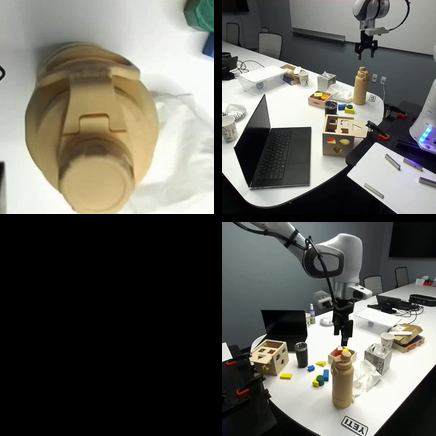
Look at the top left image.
How much further from the camera does the surface at (x=157, y=82) appear to be than the lid seen at (x=98, y=184), in centimeters?

27.2

What's the z-distance of the green block seen at (x=211, y=9) from the camera, in centimeters?

44.0

Please tell me the depth of the surface at (x=163, y=85) as seen from the camera. In centimeters, please.

49.3

Answer this for the image: the surface at (x=206, y=68) closer to the camera than the surface at (x=79, y=196)?

No.

